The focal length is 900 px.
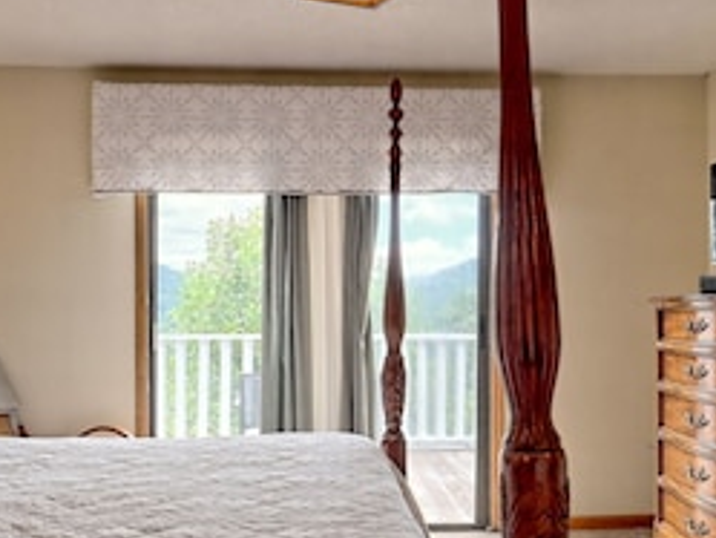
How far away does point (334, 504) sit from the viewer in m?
2.00

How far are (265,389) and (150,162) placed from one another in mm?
1473

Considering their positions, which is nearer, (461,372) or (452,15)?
(452,15)

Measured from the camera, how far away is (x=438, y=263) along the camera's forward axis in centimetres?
559

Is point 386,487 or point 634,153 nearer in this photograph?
point 386,487

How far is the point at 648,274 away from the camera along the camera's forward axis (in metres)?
4.92

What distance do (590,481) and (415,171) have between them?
6.31 feet

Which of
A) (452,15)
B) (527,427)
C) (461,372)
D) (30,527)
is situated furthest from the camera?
(461,372)

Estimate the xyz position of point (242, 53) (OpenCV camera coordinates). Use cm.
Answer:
(-57, -105, 452)

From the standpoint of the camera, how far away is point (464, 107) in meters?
4.82

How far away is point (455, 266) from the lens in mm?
5488

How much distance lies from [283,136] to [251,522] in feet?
10.3

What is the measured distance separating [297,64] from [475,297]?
5.29 ft

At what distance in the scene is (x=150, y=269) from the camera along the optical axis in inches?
191

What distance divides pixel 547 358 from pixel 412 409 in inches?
194

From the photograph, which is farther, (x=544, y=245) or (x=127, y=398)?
(x=127, y=398)

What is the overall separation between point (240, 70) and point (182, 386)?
1.98 m

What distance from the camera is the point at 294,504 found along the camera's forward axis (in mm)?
2011

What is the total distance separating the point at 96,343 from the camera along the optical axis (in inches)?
187

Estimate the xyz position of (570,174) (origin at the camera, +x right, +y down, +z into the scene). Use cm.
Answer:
(115, -50, 491)

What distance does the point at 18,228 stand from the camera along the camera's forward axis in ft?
15.5

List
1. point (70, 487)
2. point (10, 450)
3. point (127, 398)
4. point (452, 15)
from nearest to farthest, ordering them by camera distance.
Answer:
point (70, 487) < point (10, 450) < point (452, 15) < point (127, 398)

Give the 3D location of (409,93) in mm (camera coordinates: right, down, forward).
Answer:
(270, -910, 4798)
